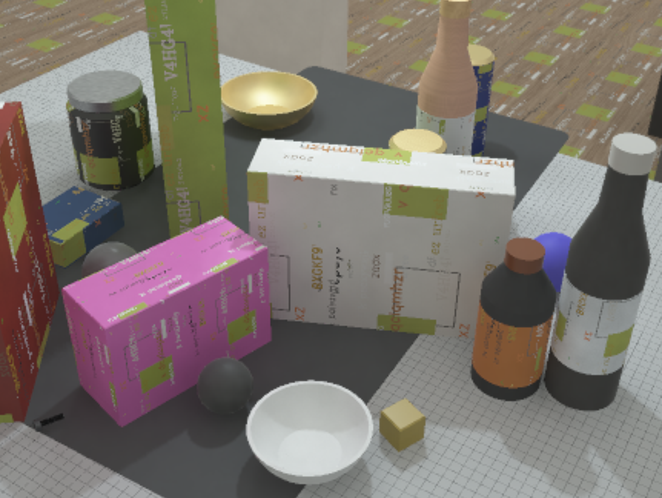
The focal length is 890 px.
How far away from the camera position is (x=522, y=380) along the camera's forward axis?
715 millimetres

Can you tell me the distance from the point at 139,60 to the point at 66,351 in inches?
23.73

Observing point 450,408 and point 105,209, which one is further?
point 105,209

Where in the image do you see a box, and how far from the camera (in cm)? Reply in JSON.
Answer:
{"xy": [168, 317], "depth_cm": 68.2}

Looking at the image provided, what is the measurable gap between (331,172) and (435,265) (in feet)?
0.389

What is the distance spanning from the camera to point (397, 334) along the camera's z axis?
792mm

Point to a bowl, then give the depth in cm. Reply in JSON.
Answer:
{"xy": [268, 99], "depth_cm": 114.5}

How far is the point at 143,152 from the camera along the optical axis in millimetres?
969

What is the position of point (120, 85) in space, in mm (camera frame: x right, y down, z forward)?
(-223, -174, 943)

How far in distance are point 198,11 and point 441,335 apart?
0.352 metres

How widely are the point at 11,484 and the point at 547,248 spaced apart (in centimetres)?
48.6

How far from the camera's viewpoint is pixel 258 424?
26.56 inches

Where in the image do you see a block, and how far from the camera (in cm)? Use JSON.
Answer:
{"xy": [401, 424], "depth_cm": 67.3}

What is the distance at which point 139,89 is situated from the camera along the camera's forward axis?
0.938 meters

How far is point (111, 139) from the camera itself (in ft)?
3.070

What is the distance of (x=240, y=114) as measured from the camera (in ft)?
3.470

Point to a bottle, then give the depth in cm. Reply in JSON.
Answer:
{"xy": [513, 323], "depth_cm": 68.0}

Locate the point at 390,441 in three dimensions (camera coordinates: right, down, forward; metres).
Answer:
(0.046, 0.148, 0.687)

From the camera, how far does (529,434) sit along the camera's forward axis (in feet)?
2.292
